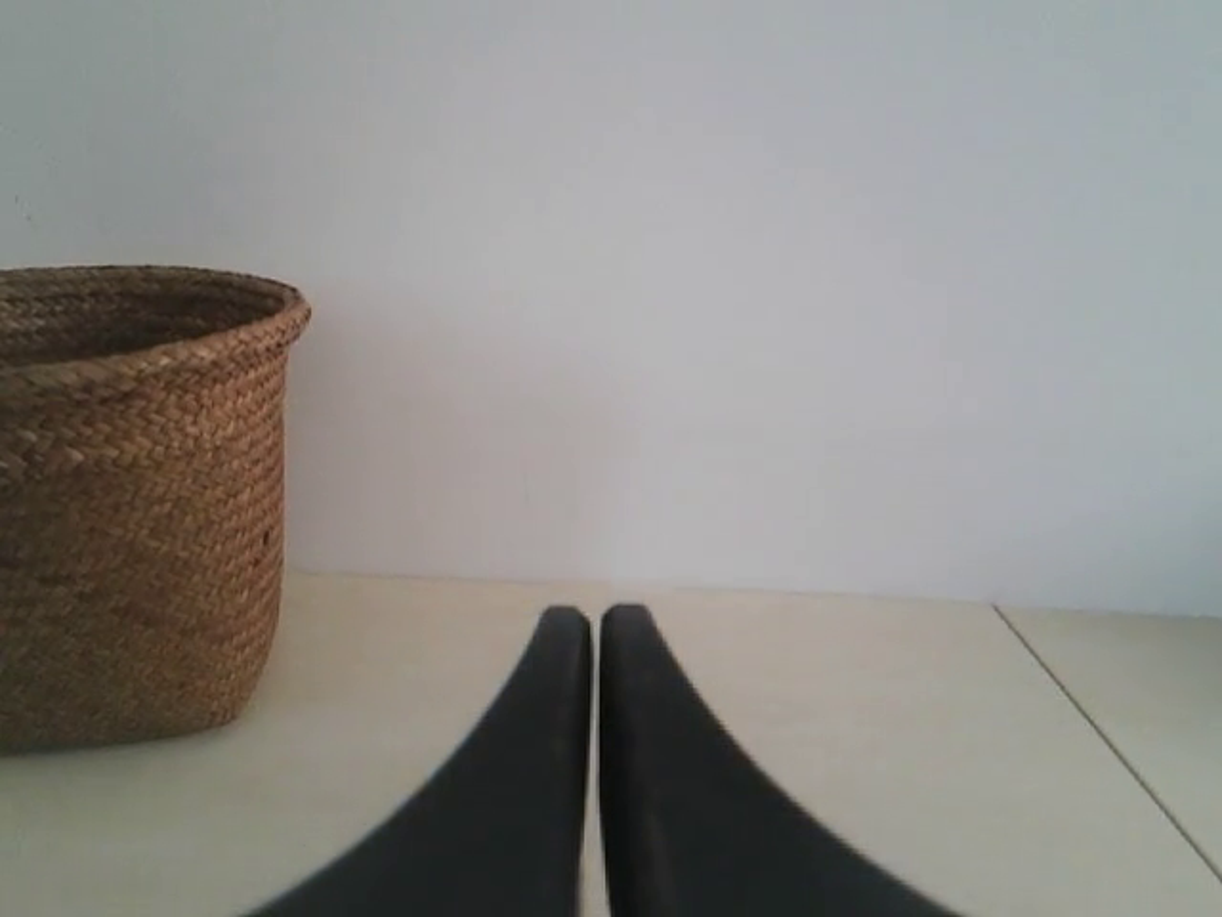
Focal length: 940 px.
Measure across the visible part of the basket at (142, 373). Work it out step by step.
Actual size ≈ 30.3 cm
Edge pixels: (154, 268), (154, 736)
Size in the image = 736 − 268 = 468 px
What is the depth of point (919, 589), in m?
0.756
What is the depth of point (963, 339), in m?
0.679
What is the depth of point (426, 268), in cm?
65.4
